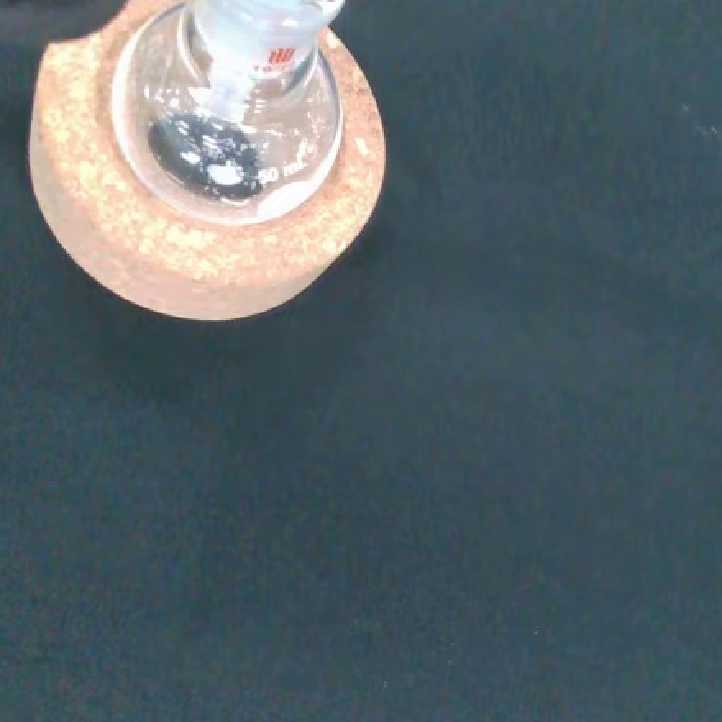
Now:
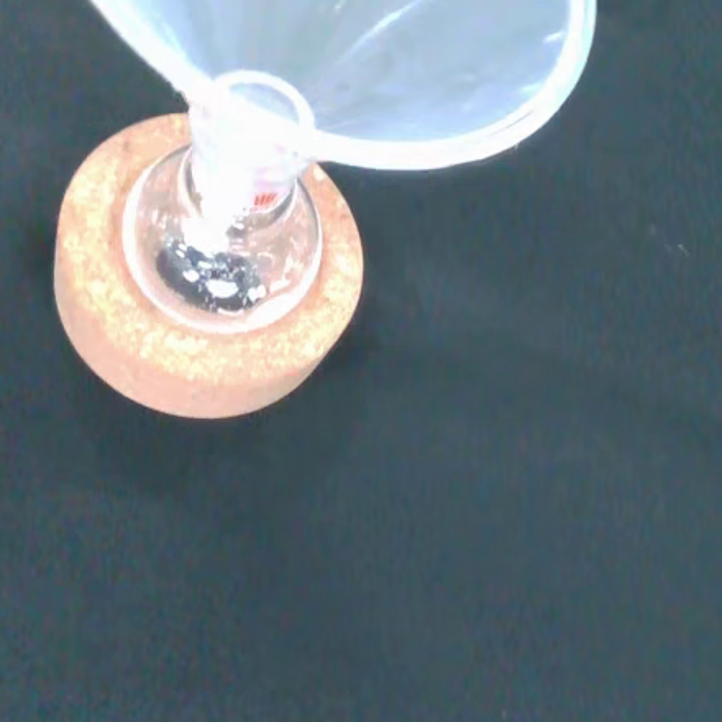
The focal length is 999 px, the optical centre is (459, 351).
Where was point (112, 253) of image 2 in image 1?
[101, 130]
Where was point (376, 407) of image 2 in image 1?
[395, 307]
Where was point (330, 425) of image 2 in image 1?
[346, 327]
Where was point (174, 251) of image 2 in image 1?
[175, 128]
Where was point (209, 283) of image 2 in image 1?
[211, 167]
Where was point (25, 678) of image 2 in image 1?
[23, 610]
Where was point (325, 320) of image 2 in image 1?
[346, 211]
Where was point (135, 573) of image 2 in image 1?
[139, 492]
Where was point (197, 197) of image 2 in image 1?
[205, 63]
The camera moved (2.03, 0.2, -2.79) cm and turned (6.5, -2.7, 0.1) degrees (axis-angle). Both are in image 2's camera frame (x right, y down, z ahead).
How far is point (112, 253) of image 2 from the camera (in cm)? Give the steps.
Match in image 1: (101, 130)
Lens distortion: small
Without the rotation = (101, 130) rotated by (-6.5, 2.7, -0.1) degrees = (159, 249)
Shift in x = 159 - 112 = 47 px
Pixels from centre = 159 - 459 = -300 px
Depth = (focal length * move right - pixels from centre * move ahead) / shift = (999 * 2.03 - (-300) * (-2.79)) / 47 = (2027.97 - 837) / 47 = 1190.97 / 47 = 25.3 cm
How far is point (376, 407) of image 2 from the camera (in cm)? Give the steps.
Match in image 1: (395, 307)
Lens distortion: small
Without the rotation = (395, 307) rotated by (-6.5, 2.7, -0.1) degrees = (442, 421)
Shift in x = 442 - 376 = 66 px
Pixels from centre = 442 - 459 = -17 px
Depth = (focal length * move right - pixels from centre * move ahead) / shift = (999 * 2.03 - (-17) * (-2.79)) / 66 = (2027.97 - 47.43) / 66 = 1980.54 / 66 = 30.0 cm
